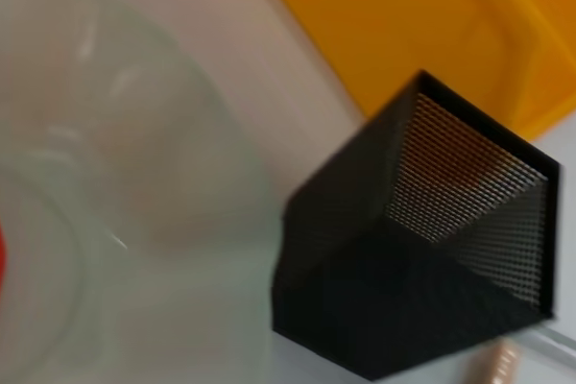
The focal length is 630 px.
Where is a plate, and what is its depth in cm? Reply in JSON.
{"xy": [135, 247], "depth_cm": 27.0}
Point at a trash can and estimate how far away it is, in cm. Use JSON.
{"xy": [469, 39], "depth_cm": 29.7}
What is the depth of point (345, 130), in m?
0.361
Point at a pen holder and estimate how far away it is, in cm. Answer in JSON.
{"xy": [417, 237], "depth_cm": 20.3}
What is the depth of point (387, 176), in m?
0.215
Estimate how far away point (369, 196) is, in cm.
22.0
